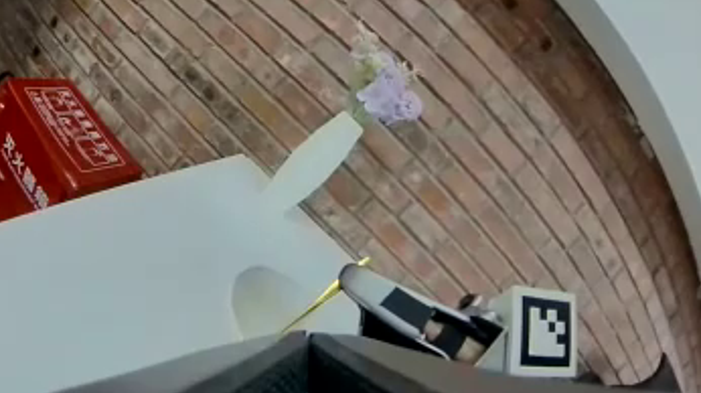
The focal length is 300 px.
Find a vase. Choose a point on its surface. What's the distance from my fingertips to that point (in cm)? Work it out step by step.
Where the fingertips would meet: pixel (328, 323), depth ≈ 11.0 cm
Vase: pixel (315, 159), depth ≈ 51.7 cm
Ahead = object depth - fingertip depth = 51.7 - 11.0 = 40.7 cm
Right of the fingertips ≈ 0.4 cm
Down from the fingertips ≈ -9.3 cm
Distance = √(ahead² + right² + down²) = √(40.7² + 0.4² + (-9.3)²) = 41.8 cm
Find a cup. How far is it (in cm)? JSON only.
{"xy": [258, 300], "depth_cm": 21.6}
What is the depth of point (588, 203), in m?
0.566
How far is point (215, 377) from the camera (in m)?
0.070
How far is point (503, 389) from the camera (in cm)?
6.1
